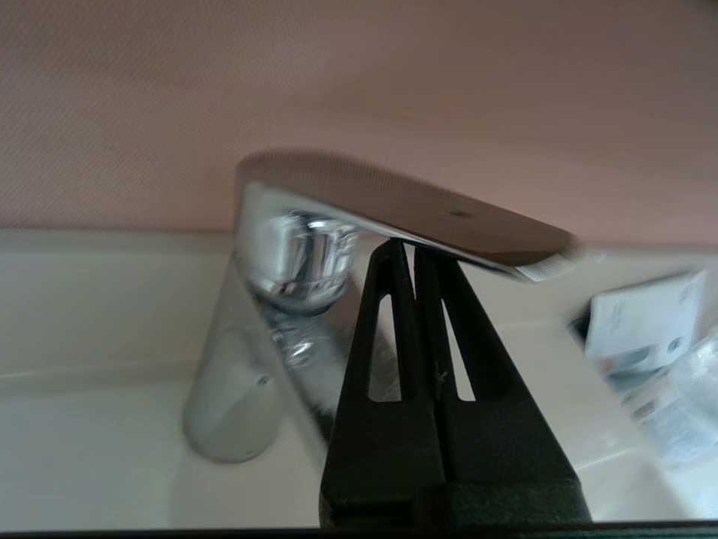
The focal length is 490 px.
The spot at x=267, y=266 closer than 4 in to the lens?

No

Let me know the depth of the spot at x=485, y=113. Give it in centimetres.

The camera is 24.1 cm from the spot at x=485, y=113.

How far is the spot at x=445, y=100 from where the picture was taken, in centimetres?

22.8 cm, roughly.

